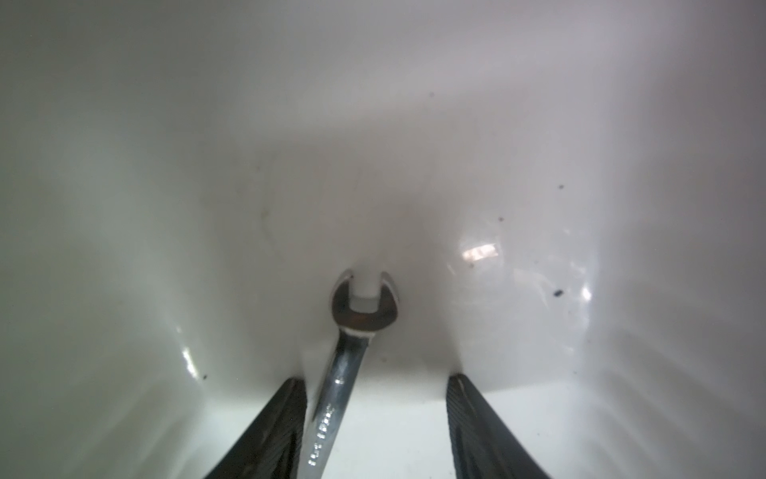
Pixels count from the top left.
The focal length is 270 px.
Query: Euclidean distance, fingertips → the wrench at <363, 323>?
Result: Around 0.031m, I'd say.
